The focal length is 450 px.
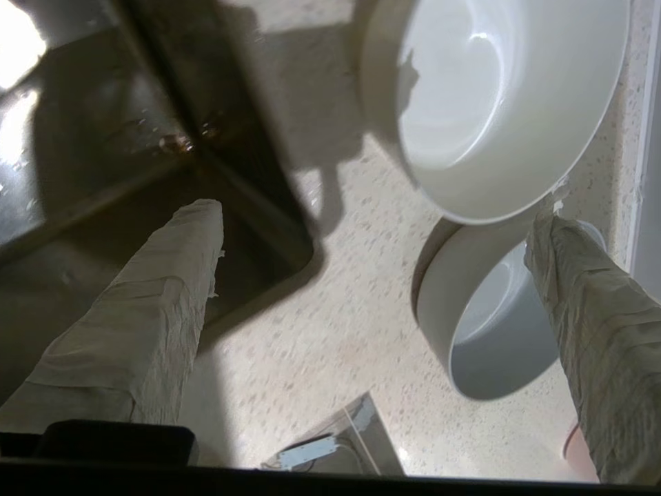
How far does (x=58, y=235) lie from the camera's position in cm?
34.9

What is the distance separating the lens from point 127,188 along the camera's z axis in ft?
1.172

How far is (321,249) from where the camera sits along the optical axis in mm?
238

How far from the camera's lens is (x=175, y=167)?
366 millimetres

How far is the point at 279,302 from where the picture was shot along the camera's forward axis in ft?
0.787

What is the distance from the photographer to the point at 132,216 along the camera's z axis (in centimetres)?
35.4

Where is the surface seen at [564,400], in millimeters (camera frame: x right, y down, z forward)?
(231, 150, 431)

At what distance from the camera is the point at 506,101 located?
25.7 cm

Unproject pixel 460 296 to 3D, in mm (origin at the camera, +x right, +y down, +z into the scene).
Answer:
(73, 27, 248)

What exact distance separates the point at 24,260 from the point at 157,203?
0.111 m

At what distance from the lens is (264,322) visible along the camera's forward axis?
241 millimetres

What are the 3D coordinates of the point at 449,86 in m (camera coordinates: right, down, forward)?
(0.066, -0.089, 0.243)

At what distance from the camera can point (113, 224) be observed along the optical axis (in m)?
0.354
